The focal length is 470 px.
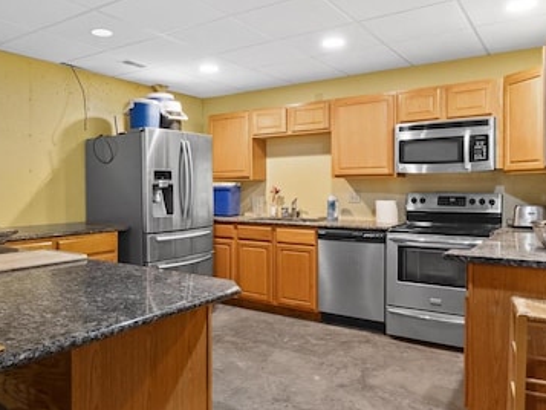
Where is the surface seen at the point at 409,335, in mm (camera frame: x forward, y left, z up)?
(3884, -1038, -1024)

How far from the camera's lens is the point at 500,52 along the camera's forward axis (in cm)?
422

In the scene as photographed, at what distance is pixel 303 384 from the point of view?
299cm

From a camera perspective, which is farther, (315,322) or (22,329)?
(315,322)

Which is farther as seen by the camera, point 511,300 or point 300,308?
point 300,308

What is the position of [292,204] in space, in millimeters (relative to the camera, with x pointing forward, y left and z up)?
(5203, -188, 10)

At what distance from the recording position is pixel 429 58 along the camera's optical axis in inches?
170

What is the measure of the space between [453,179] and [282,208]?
1.70m

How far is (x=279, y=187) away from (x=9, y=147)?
2804mm

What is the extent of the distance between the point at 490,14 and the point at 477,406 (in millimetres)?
2402

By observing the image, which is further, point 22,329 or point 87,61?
point 87,61

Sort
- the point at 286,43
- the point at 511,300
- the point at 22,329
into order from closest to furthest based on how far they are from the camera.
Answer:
the point at 22,329
the point at 511,300
the point at 286,43

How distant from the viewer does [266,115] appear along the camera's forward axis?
5.07 meters

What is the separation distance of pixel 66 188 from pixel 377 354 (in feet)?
9.80

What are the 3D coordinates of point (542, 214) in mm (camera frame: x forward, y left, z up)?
(4080, -2108, -77)

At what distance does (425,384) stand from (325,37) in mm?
2482

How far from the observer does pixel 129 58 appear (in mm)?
3917

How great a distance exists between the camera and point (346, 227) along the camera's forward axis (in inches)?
165

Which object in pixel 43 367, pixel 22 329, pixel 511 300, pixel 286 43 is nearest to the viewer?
pixel 22 329

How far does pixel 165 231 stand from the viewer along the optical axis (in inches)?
160

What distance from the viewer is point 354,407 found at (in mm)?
2705

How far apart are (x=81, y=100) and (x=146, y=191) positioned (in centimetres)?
121

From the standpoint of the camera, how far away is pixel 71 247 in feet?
11.2
